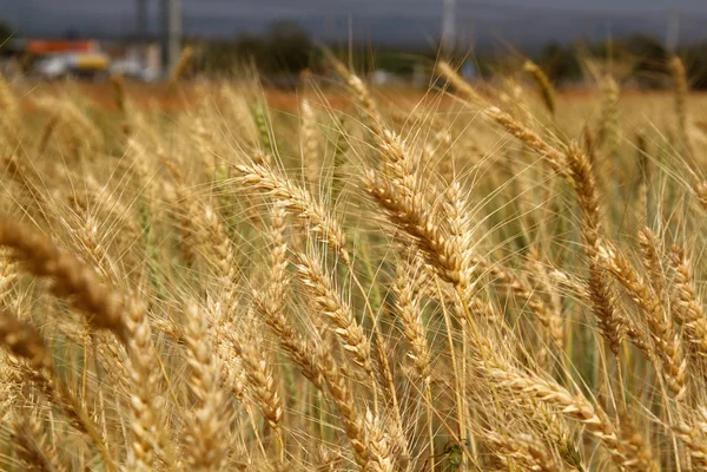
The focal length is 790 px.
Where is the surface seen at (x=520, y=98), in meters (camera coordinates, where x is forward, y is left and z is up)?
(3.31, -0.70, 0.58)

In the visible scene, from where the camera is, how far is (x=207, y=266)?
2.20 metres

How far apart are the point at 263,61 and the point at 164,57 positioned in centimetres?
2229

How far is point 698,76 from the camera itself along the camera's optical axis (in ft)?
18.1

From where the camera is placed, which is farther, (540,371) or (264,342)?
(264,342)

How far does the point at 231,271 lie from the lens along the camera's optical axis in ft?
5.82

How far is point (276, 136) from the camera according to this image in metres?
3.97

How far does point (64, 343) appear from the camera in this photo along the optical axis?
6.91 ft

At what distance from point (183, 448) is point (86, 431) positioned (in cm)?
17

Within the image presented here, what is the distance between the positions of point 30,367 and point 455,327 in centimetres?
131

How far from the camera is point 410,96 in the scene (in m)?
4.54

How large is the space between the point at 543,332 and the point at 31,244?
1606mm

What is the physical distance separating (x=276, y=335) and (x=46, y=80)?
584cm

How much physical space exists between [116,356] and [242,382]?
23cm

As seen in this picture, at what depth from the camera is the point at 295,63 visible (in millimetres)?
6102

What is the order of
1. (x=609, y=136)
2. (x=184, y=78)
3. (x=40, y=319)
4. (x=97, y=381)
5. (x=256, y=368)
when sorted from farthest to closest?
(x=184, y=78) → (x=609, y=136) → (x=40, y=319) → (x=97, y=381) → (x=256, y=368)

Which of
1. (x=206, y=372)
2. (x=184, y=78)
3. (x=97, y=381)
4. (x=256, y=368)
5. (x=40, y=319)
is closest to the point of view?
(x=206, y=372)

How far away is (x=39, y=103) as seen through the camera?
14.9ft

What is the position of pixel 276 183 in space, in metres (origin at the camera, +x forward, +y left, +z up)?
(1.49, 0.15, 0.10)

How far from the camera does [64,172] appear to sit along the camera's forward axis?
2.67 meters

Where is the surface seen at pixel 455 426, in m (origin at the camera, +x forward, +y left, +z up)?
(2.12, -0.27, -0.51)

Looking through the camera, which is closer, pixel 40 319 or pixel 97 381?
pixel 97 381
